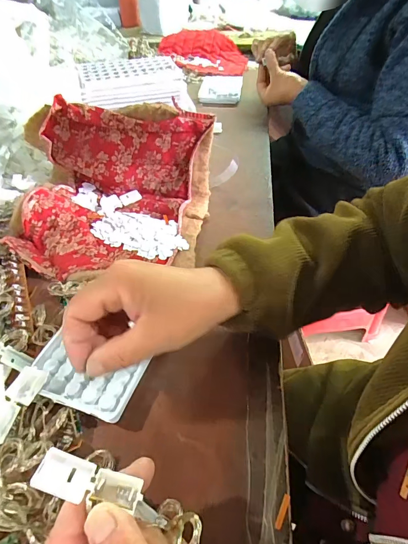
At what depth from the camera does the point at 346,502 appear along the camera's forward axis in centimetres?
28.8

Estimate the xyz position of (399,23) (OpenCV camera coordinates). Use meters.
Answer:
(0.299, -0.379, 0.499)

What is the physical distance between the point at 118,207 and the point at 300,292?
286 mm

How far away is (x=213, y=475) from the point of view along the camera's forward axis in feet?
0.81

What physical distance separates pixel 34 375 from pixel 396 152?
597 mm

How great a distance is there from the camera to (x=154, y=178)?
46.0 cm

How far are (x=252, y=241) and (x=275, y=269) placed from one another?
0.109 ft

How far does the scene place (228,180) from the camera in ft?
1.69

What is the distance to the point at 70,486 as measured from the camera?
17.5 centimetres

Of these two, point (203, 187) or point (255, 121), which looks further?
point (255, 121)

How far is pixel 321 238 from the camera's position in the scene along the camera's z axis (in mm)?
285

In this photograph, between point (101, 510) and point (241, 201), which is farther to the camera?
point (241, 201)

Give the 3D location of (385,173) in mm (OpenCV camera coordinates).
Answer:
(311, -170, 562)

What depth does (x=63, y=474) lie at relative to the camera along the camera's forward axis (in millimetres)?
178

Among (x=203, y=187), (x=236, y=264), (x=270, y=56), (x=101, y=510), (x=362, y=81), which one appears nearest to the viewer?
(x=101, y=510)

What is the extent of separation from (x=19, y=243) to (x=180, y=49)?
83.8cm

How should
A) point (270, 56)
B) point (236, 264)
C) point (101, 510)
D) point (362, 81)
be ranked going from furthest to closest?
point (270, 56)
point (362, 81)
point (236, 264)
point (101, 510)

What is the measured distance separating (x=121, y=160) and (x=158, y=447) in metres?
0.34

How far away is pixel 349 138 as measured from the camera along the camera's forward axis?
583 mm

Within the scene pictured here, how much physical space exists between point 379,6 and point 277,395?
2.020 ft

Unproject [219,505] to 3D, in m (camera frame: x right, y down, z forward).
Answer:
(0.011, 0.160, 0.230)

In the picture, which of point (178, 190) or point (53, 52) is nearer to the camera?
point (178, 190)

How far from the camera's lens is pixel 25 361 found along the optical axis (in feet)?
1.00
